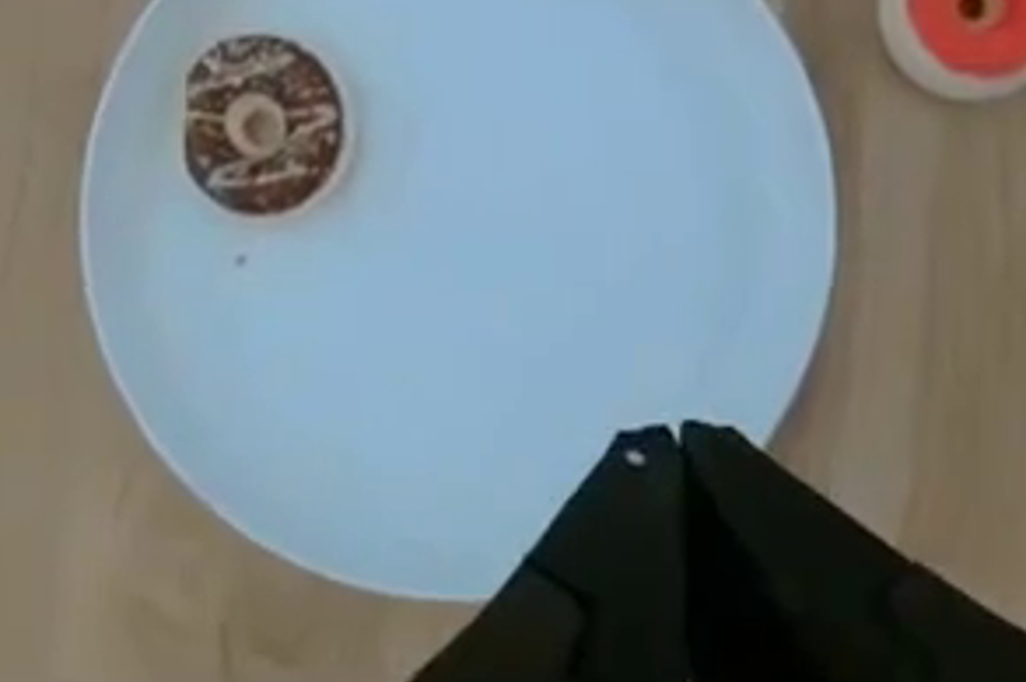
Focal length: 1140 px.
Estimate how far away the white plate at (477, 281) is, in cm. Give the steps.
Physical size ≈ 19.2 cm
Edges: (121, 390), (777, 21)
Size in the image = √((777 − 121)² + (390 − 21)²) = 753 px
Distance from the camera = focal length × physical size ÷ size in the image = 1140 × 19.2 ÷ 753 = 29.1 cm
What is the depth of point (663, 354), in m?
0.30
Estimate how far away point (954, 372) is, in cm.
31.2
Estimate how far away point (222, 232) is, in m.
0.30
